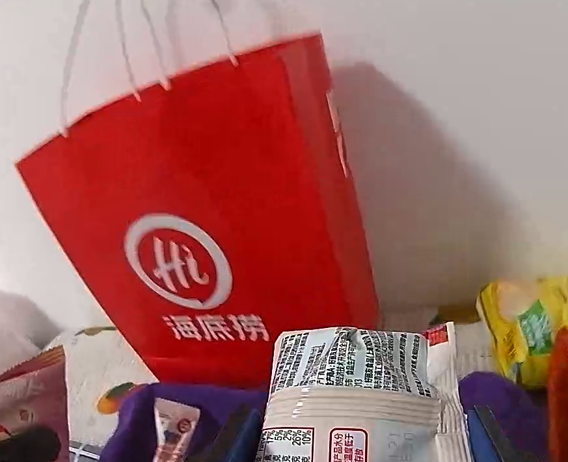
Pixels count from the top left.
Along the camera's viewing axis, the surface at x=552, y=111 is 27.2 centimeters out.
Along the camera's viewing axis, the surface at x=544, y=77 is 26.1 centimeters out.
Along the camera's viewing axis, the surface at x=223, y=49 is 31.5 centimeters out.
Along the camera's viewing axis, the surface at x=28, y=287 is 54.4 centimeters out.
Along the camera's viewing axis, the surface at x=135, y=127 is 22.6 centimeters out.
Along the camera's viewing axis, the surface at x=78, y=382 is 44.5 centimeters out.
